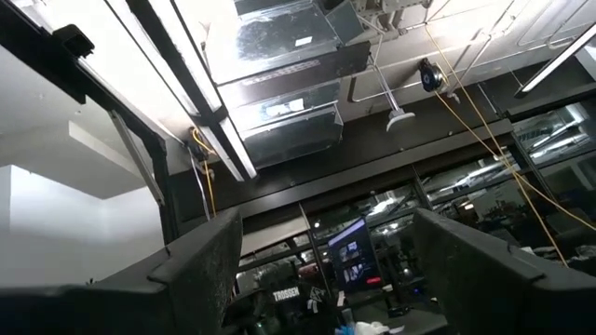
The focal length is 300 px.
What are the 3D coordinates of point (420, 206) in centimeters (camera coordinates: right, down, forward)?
(151.5, 50.5, 390.5)

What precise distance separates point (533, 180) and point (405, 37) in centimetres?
270.4

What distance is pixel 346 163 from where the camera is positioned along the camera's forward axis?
12.464 feet

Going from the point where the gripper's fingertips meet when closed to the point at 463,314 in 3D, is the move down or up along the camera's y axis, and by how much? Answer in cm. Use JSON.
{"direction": "down", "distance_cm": 2.0}

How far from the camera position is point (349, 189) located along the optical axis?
3756 mm

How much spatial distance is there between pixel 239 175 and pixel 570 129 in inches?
180.69

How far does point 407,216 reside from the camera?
12.699 ft

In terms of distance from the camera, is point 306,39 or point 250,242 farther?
point 250,242

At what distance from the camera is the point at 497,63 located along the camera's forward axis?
3806 millimetres

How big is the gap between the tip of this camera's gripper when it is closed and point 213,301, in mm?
49

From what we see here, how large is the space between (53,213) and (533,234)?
5026 mm

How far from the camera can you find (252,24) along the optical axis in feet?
5.39

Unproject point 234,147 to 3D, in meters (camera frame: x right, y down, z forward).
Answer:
(-0.490, -0.140, 2.132)

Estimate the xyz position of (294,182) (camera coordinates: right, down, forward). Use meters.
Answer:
(-0.110, 0.193, 3.740)

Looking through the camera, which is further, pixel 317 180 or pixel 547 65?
pixel 317 180

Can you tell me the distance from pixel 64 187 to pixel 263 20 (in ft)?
8.17

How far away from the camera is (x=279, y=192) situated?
370.1 centimetres

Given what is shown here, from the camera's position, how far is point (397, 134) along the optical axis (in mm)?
3900

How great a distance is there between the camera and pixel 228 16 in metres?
1.53

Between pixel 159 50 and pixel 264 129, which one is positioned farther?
pixel 264 129

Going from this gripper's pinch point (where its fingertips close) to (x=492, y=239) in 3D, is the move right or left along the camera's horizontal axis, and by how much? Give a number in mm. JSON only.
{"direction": "right", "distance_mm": 38}

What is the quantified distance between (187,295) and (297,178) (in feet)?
12.11

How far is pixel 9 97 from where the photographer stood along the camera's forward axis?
205.7 cm

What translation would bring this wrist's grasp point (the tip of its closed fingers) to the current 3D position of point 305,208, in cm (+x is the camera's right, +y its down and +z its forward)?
(1.7, 49.6, 361.7)

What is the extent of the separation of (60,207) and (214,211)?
57.85 inches

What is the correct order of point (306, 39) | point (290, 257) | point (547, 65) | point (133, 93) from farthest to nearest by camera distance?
point (290, 257) > point (547, 65) > point (133, 93) > point (306, 39)

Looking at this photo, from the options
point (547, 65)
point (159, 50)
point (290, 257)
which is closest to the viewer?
point (159, 50)
